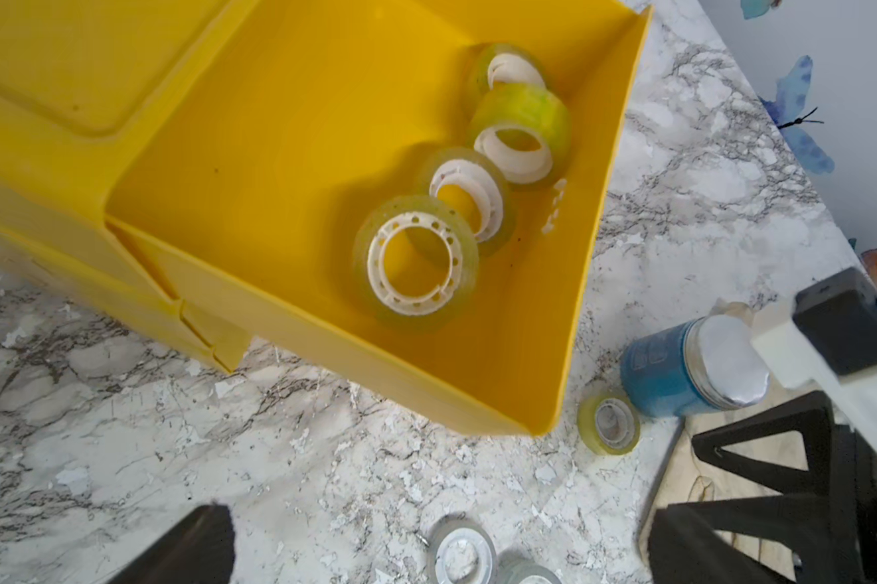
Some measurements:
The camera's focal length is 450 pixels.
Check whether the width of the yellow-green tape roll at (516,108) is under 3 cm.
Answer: No.
